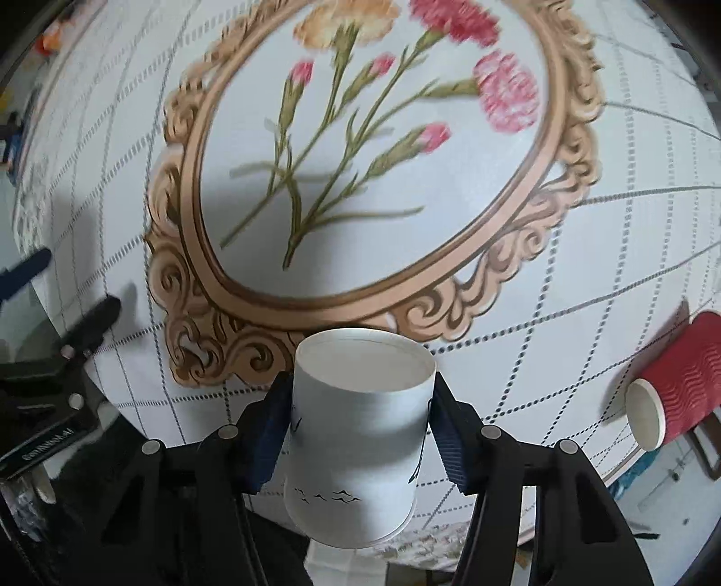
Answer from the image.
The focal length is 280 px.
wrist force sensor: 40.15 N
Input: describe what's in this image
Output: A black gripper holds a white cup over a table covering printed with flowers in an ornate oval frame, with a red cup off to the right.
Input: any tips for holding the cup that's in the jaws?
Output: Grip it gently and evenly on both sides so its wall doesn't get crushed.
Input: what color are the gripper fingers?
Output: Black
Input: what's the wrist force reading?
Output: 40.15 N
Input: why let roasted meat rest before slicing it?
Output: Resting helps the meat hold on to its juices, so less runs out when you cut it.
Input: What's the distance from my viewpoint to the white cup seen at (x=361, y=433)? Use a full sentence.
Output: The image puts the white cup seen at (x=361, y=433) at a depth of 0.084m.
